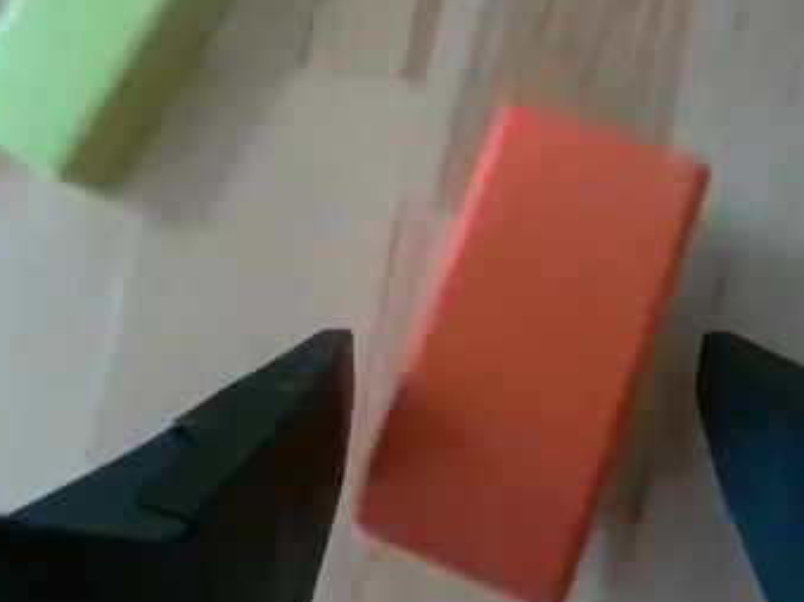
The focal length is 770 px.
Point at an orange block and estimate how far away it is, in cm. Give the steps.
Position in the image: (508, 408)
Endpoints: (455, 569), (607, 128)
Size in the image = √((607 - 455)² + (569 - 128)²) = 466 px
Actual size ≈ 5.7 cm
Depth = focal length · actual size / size in the image = 770 · 5.7 / 466 = 9.4 cm
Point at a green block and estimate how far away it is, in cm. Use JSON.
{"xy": [88, 53], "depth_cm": 13.0}
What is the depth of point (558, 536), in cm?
9.0
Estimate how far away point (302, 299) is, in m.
0.13
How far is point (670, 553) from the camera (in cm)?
11.7
